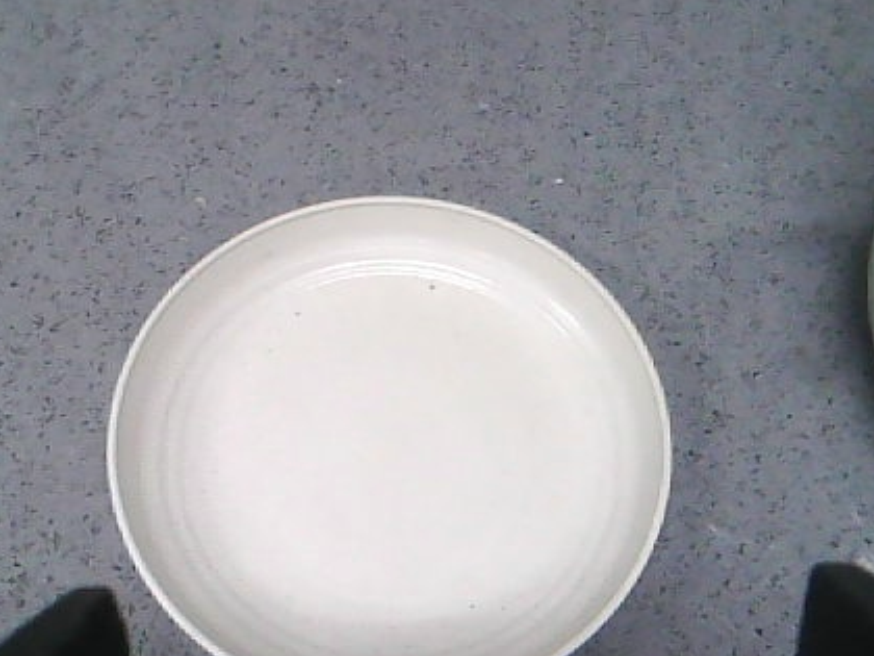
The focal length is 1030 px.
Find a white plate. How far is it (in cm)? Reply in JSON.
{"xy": [390, 423], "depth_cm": 37.8}
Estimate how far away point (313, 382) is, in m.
0.383
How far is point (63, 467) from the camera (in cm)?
37.2
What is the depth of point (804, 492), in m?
0.389
